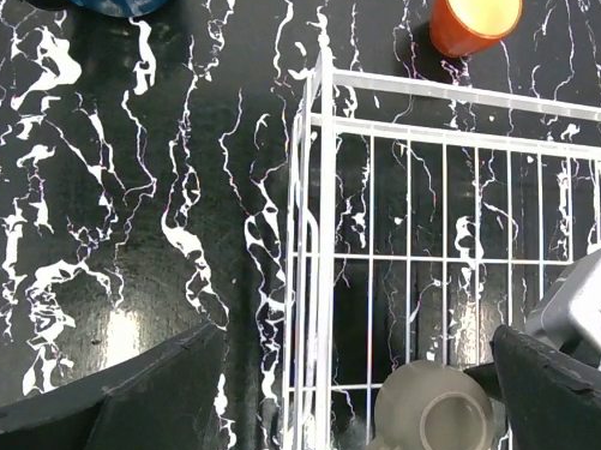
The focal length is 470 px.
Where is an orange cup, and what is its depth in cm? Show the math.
Pixel: (473, 15)
Endpoints: (431, 21), (518, 21)
Span in the image = 518 - 431 = 87 px
Actual span ≈ 6.5 cm
Distance from the camera = focal length × actual span / span in the image = 470 × 6.5 / 87 = 35.1 cm
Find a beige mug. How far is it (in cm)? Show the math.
Pixel: (432, 409)
Endpoints: (374, 410), (491, 441)
Span in the image = √((491 - 374)² + (441 - 410)²) = 121 px
Actual span ≈ 7.1 cm
Distance from the camera = focal length × actual span / span in the image = 470 × 7.1 / 121 = 27.6 cm
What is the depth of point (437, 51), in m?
0.385
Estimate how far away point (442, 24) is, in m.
0.351
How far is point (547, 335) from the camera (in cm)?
14.2
